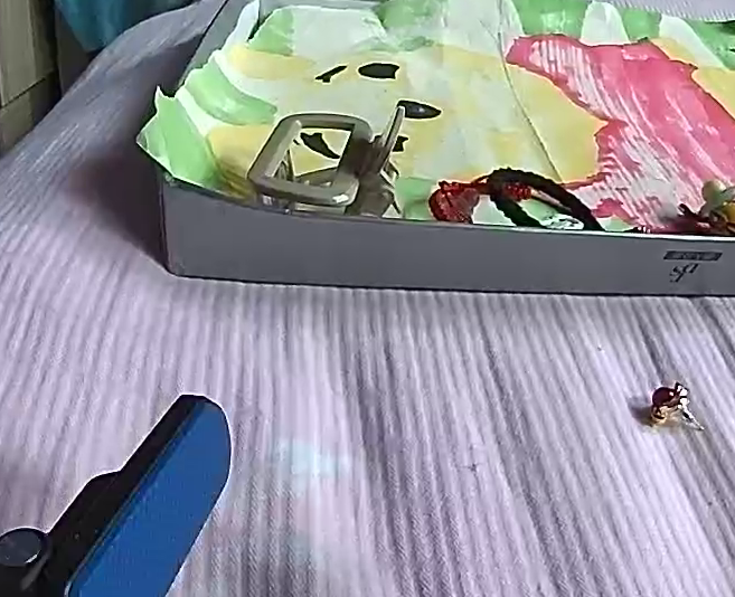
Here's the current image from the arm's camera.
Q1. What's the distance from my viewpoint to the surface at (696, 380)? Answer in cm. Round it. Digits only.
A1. 21

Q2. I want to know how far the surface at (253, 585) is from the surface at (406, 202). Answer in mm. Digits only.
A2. 168

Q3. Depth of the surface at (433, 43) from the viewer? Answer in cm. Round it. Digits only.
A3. 39

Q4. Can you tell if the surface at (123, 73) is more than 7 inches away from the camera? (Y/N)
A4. Y.

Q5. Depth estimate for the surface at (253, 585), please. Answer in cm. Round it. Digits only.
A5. 15

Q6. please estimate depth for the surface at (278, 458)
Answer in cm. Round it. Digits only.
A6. 17

